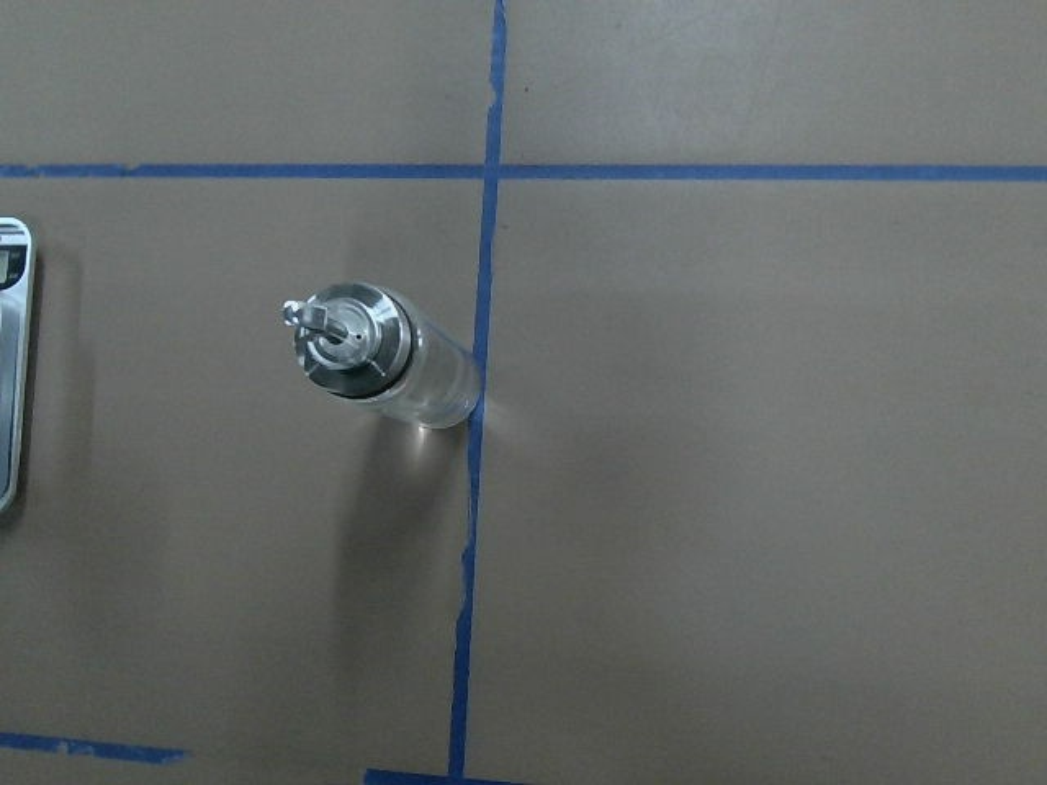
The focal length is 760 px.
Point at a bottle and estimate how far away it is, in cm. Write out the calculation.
Location: (368, 347)
Opposite edges: (358, 404), (404, 298)
Size in the image = √((404 - 358)² + (404 - 298)²) = 116 px
Real size ≈ 5.4 cm
Distance = focal length × real size / size in the image = 760 × 5.4 / 116 = 35.4 cm
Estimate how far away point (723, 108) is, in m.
0.498
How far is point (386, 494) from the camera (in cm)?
49.7
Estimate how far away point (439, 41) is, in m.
0.524
